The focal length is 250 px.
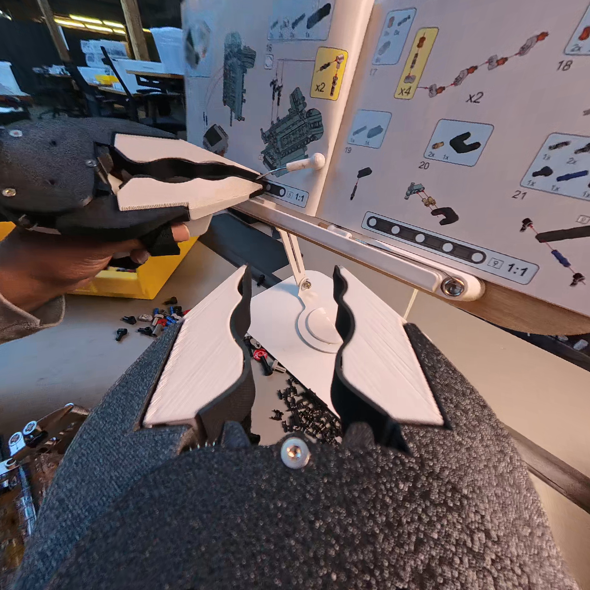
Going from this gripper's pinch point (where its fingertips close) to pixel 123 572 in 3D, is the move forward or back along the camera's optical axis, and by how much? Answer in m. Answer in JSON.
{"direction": "back", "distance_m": 0.115}

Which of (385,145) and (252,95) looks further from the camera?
(252,95)

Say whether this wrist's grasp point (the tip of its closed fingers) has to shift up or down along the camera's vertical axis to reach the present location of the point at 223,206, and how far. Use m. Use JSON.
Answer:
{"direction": "up", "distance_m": 0.052}

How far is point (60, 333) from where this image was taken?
29.6 centimetres

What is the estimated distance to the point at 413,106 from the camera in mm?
142

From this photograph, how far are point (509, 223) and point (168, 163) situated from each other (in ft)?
0.711

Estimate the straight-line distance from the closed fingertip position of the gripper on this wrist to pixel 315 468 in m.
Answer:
0.114

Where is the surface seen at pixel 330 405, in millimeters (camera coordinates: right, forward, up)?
(35, 243, -109)

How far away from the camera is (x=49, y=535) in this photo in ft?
0.144

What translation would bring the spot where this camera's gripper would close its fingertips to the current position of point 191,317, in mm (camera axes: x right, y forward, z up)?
(-40, -57, -23)

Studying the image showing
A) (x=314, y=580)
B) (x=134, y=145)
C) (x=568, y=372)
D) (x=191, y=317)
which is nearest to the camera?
(x=314, y=580)

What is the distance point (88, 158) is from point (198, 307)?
0.138 metres

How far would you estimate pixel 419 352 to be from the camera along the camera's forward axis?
0.081m

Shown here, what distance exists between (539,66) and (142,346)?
1.238 ft

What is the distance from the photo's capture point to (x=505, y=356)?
1.002 feet

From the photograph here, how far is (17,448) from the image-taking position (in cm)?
14.7

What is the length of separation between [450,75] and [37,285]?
294mm

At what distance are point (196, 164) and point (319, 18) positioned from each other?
0.379 feet

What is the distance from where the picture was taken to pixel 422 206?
0.484 feet

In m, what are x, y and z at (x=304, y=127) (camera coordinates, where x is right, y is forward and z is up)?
(0.006, 0.171, 0.116)

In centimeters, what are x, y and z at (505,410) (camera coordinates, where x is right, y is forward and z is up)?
(21.5, 25.3, -11.8)

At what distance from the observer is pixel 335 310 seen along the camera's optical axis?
0.336 meters

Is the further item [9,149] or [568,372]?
[568,372]

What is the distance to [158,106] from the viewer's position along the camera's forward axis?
278.9 cm

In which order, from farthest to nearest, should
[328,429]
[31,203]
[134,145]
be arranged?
[328,429] → [134,145] → [31,203]

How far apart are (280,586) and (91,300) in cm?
41.4

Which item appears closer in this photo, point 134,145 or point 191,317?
point 191,317
